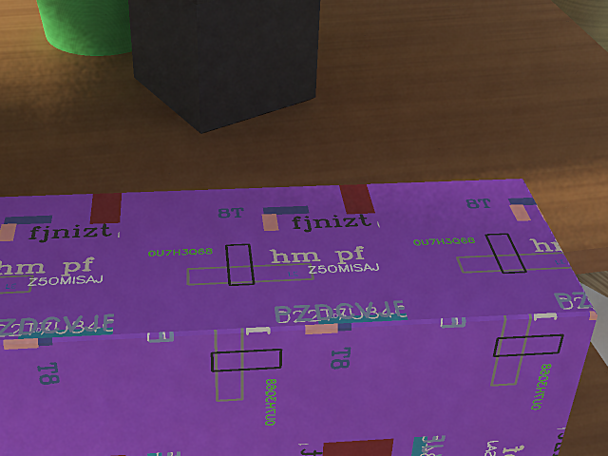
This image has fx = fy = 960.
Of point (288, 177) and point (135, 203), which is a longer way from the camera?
point (288, 177)
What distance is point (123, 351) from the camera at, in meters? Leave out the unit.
0.221
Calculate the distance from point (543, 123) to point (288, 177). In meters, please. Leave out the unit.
0.119
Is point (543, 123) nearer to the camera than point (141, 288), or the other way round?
point (141, 288)
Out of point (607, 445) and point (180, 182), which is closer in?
point (180, 182)
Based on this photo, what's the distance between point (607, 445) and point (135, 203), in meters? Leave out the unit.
0.298
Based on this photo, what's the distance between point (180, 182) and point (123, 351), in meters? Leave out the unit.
0.153
